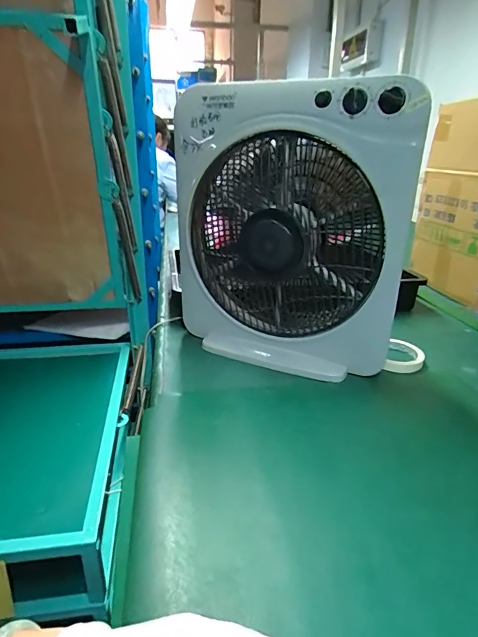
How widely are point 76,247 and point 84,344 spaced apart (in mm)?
288

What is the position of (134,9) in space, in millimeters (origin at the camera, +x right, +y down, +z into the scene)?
(-195, -576, 765)

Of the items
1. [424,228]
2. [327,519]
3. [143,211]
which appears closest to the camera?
[327,519]

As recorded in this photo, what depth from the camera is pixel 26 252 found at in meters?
0.81

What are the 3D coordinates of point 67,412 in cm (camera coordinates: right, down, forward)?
(-39.2, 21.5, 94.0)

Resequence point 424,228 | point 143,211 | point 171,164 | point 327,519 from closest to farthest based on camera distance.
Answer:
1. point 327,519
2. point 143,211
3. point 424,228
4. point 171,164

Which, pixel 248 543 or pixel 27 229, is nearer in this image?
pixel 248 543

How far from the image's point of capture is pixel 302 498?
438 mm

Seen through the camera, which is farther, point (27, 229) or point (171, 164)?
point (171, 164)

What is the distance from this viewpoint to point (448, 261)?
3.265ft

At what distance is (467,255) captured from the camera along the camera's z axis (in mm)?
941

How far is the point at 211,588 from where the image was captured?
0.35m

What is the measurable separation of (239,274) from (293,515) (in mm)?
389

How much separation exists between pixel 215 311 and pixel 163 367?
13.6cm

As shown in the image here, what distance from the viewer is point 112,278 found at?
886mm

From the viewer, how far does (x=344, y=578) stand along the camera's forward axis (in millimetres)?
360

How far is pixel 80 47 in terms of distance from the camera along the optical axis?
2.054 ft

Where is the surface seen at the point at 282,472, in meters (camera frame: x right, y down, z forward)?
(0.050, 0.177, 0.470)

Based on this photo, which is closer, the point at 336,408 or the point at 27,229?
the point at 336,408

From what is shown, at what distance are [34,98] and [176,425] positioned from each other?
57.4cm

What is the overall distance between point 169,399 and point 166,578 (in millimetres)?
268

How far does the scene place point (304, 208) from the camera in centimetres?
64.3

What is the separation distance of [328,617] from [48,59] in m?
0.80
